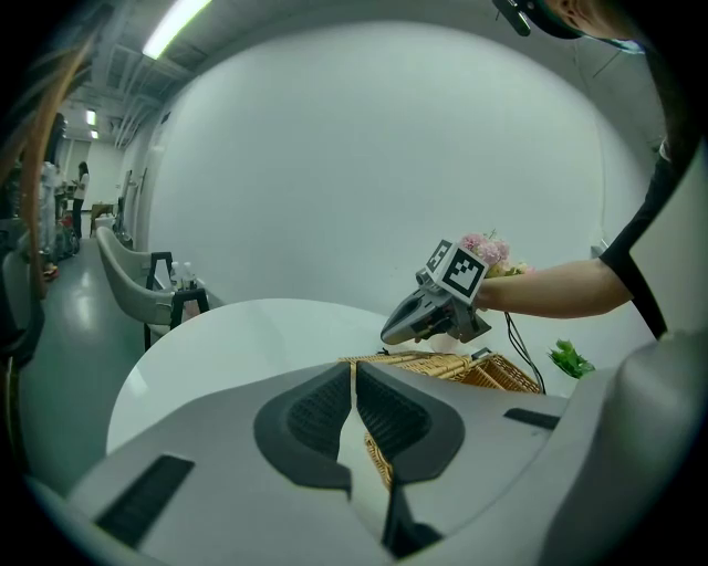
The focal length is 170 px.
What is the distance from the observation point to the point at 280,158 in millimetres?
556

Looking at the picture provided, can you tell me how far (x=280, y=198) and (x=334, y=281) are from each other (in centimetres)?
39.2

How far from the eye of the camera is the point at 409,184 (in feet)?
1.513

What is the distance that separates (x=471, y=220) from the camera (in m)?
0.431

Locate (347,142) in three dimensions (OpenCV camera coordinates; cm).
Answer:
(-1.9, -48.5, 48.2)

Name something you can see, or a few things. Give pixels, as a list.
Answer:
- box (487,370)

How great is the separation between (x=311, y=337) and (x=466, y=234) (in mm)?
512

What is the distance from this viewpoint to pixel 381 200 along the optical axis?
1.621ft

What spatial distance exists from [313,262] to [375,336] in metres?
0.346

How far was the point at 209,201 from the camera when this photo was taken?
70.0 centimetres

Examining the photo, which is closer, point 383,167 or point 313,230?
point 383,167

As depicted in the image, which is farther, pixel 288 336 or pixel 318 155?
pixel 318 155

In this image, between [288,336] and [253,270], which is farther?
[253,270]

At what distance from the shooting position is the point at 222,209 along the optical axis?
679 millimetres

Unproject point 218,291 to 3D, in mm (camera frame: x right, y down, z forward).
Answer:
(-742, 55, 775)

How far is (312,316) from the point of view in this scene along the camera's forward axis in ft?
1.267

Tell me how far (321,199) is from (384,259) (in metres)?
0.302

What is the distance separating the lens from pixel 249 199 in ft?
2.053
